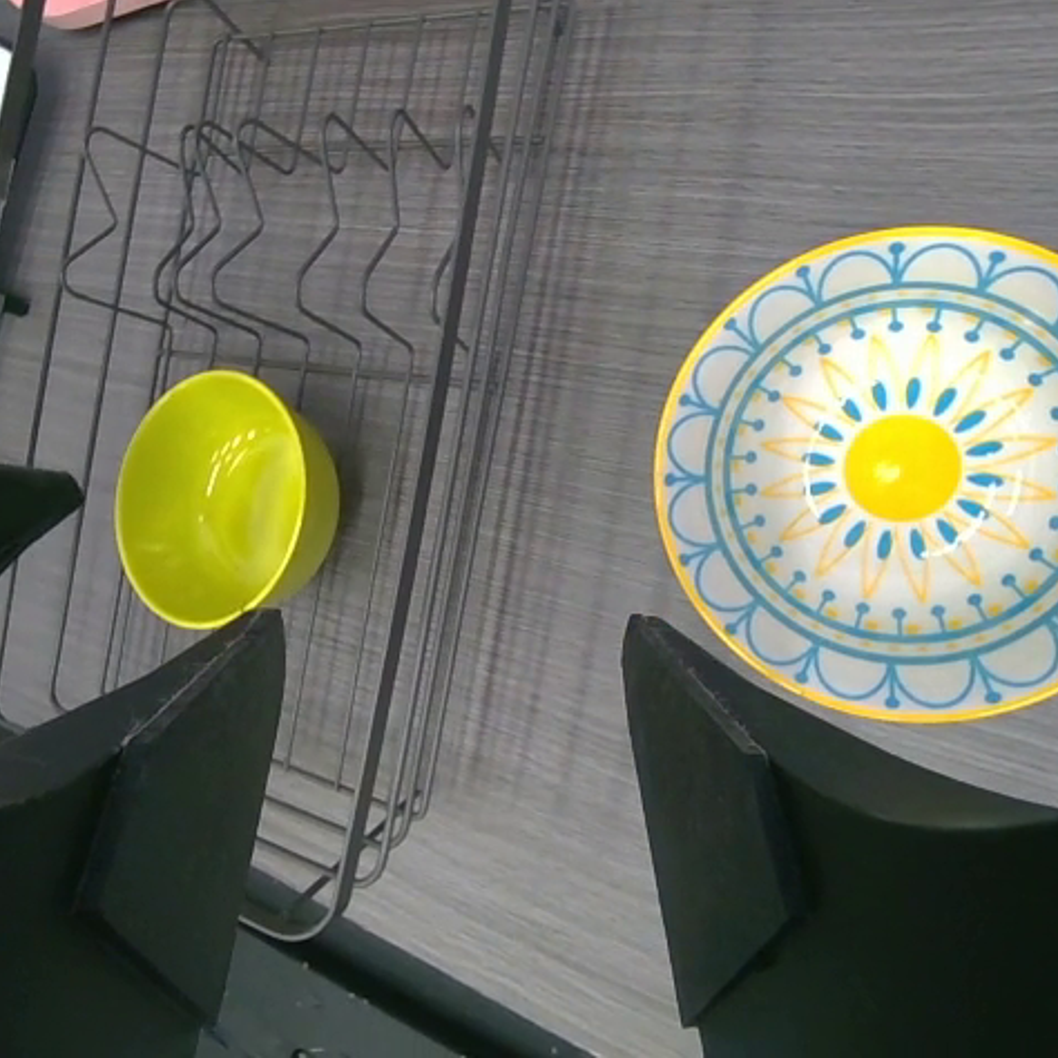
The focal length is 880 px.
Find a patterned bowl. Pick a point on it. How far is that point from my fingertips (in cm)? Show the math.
Where the fingertips would meet: at (448, 627), depth ≈ 14.9 cm
Patterned bowl: at (916, 449), depth ≈ 25.1 cm
Forward = object depth − fingertip depth = 25.1 − 14.9 = 10.2 cm
Right of the fingertips ≈ 13.3 cm
Down from the fingertips ≈ -3.9 cm
Total distance = √(forward² + right² + down²) = √(10.2² + 13.3² + (-3.9)²) = 17.2 cm
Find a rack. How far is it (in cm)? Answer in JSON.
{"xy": [306, 204], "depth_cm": 45.7}
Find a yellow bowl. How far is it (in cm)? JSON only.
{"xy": [226, 498], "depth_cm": 43.3}
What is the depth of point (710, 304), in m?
0.357
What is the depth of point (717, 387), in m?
0.240
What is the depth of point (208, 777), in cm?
10.6
